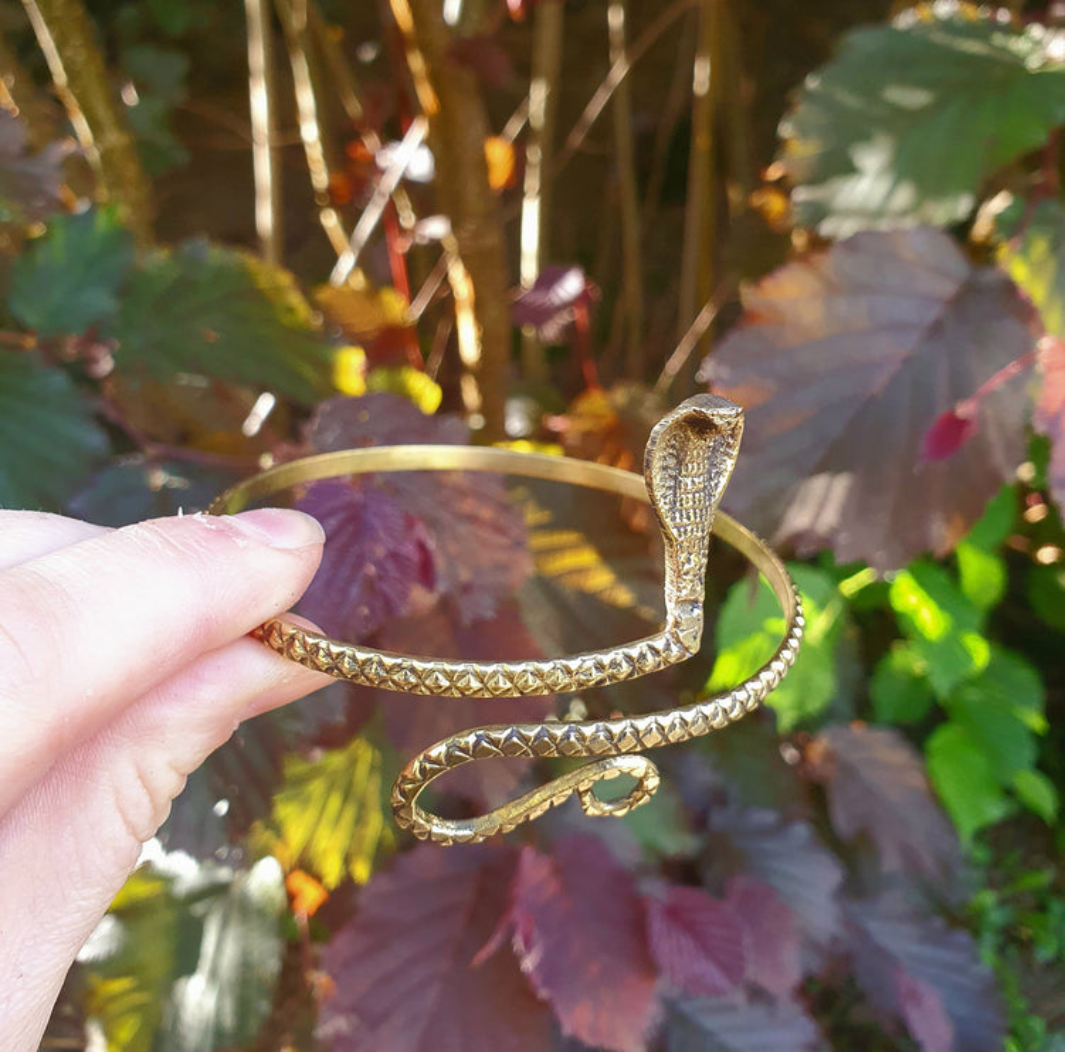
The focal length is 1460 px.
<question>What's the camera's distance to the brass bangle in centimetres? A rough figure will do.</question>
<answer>18 centimetres</answer>
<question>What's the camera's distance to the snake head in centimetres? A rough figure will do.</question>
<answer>18 centimetres</answer>
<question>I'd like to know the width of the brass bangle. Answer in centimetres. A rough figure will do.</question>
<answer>6 centimetres</answer>
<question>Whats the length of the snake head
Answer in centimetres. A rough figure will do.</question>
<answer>3 centimetres</answer>
